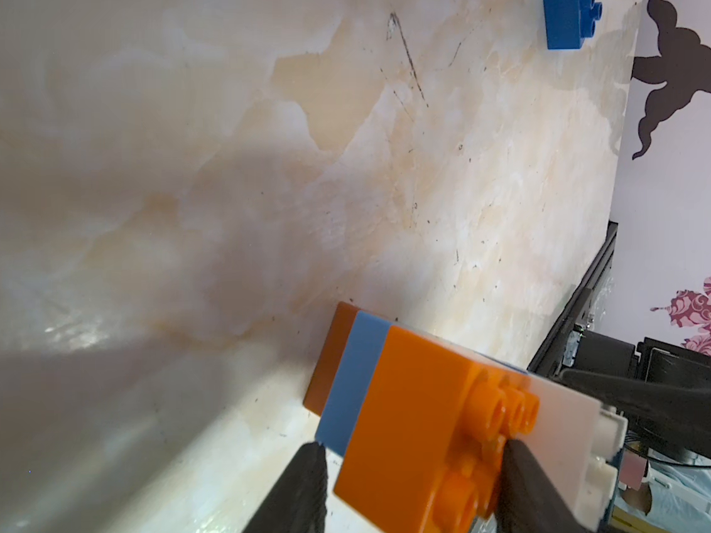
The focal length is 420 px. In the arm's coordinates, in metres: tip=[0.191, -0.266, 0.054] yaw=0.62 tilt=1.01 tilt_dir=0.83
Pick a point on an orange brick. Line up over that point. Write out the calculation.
Orange brick: at (407, 442)
Spot straight below the gripper: (284, 401)
Offset right in the picture ≈ -0.014 m (as if seen from straight overhead; perspective puts the point's pixel right of the landing spot)
Offset up in the picture ≈ 0.022 m (as if seen from straight overhead; perspective puts the point's pixel below the landing spot)
Picture right, in the arm's axes = (cos(yaw), sin(yaw)) = (cos(0.62), sin(0.62)) = (0.814, 0.581)
Picture up, in the arm's axes = (-sin(yaw), cos(yaw)) = (-0.581, 0.814)
Move = offset right × picture right + offset up × picture up = -0.014 × (0.814, 0.581) + 0.022 × (-0.581, 0.814) = (-0.024, 0.010) m
Goal = tip + move = (0.191, -0.266) + (-0.024, 0.010) = (0.167, -0.256) m
Length of the move = √((-0.024)² + 0.010²) = 0.026 m
Already lined up (within 0.02 m)? 0.026 ≥ 0.02, so no
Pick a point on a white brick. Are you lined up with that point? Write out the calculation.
White brick: at (575, 442)
Spot straight below the gripper: (284, 401)
Offset right in the picture ≈ 0.028 m
Offset up in the picture ≈ 0.000 m
Picture right, in the arm's axes = (cos(yaw), sin(yaw)) = (cos(0.62), sin(0.62)) = (0.814, 0.581)
Picture up, in the arm's axes = (-sin(yaw), cos(yaw)) = (-0.581, 0.814)
Move = offset right × picture right + offset up × picture up = 0.028 × (0.814, 0.581) + 0.000 × (-0.581, 0.814) = (0.023, 0.016) m
Goal = tip + move = (0.191, -0.266) + (0.023, 0.016) = (0.214, -0.250) m
Length of the move = √(0.023² + 0.016²) = 0.028 m
Lined up (within 0.02 m)? 0.028 ≥ 0.02, so no
